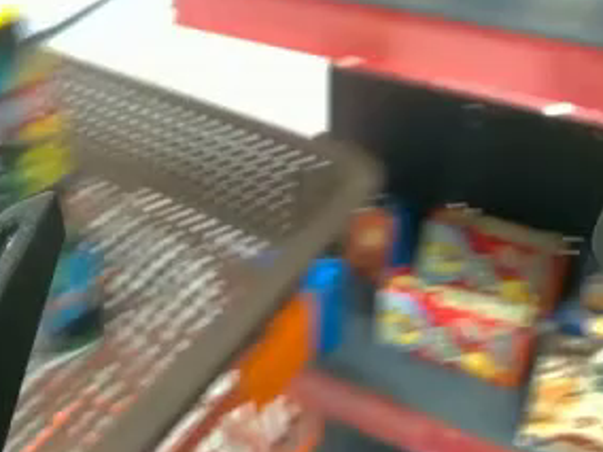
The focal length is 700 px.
1. Compared to the surface at <11, 170>, how much farther from the lens is the surface at <582, 47> (millimetres)? Answer in JSON.
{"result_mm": 116}
2. Compared to the surface at <408, 43>, how much farther from the lens is the surface at <512, 410> (millimetres)? Answer in JSON.
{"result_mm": 208}
3. Compared to the surface at <100, 310>, how much farther from the lens is the surface at <432, 211> (millimetres)? Answer in JSON.
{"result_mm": 354}
4. How distant is the surface at <582, 47> from the surface at <601, 325> (millimetres)? Answer in JSON.
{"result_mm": 255}
5. is the surface at <601, 325> closer than 300 millimeters to the camera
Answer in JSON.
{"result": false}
6. Estimate the true distance between the surface at <408, 43> and the surface at <512, 410>. Use millimetres. Answer in JSON.
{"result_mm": 392}
7. Determine the distance from the surface at <432, 211> to the surface at <11, 170>. Use millimetres. Answer in JSON.
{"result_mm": 544}
